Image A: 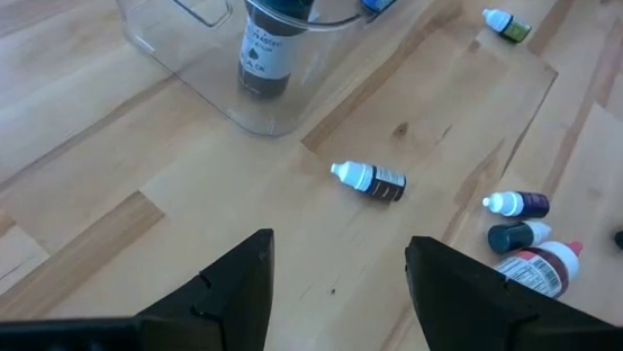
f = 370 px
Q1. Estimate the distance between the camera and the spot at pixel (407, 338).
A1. Approximately 21.1 centimetres

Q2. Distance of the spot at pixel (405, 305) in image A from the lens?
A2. Approximately 22.0 centimetres

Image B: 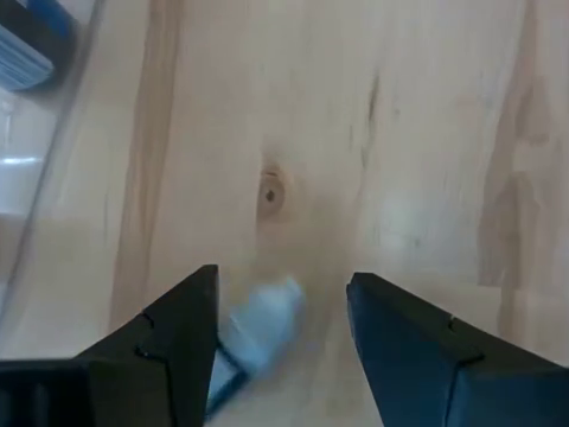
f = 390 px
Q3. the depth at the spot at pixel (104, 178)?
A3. Approximately 12.3 centimetres

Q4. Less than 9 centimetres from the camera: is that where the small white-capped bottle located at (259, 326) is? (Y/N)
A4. N

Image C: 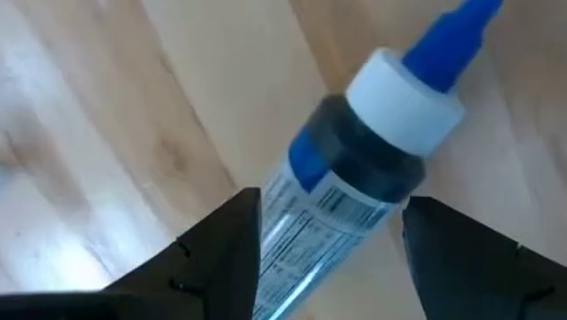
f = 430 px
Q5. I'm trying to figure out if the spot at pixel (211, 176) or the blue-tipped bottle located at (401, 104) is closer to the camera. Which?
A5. The blue-tipped bottle located at (401, 104)

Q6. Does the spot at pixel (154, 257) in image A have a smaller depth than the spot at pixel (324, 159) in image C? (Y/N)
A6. N

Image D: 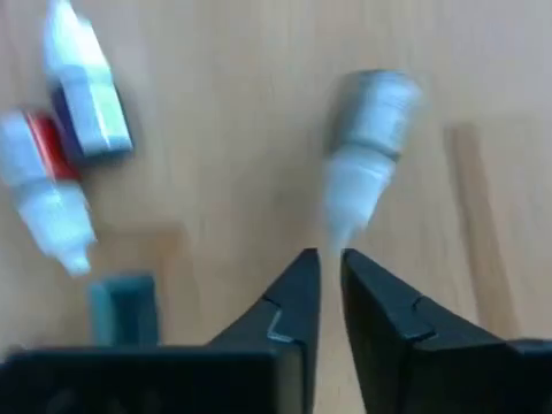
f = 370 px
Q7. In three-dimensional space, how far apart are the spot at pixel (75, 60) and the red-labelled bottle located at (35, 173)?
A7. Approximately 3.4 centimetres

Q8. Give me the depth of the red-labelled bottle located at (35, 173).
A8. Approximately 10.8 centimetres

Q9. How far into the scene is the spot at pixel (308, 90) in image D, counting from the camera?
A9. Approximately 11.8 centimetres

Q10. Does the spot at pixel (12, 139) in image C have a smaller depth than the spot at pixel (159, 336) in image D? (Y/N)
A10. N

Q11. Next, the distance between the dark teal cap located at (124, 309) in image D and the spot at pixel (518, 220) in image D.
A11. Approximately 12.3 centimetres

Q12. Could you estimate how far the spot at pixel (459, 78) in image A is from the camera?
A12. Approximately 32.5 centimetres

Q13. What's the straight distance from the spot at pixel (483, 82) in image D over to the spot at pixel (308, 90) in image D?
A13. Approximately 5.6 centimetres

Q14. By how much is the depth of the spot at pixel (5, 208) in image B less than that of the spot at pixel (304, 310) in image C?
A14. 5.5 centimetres

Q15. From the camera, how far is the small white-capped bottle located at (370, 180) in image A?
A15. Approximately 23.4 centimetres

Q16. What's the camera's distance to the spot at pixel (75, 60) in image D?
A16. Approximately 10.9 centimetres

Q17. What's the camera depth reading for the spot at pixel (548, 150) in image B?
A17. Approximately 11.5 centimetres

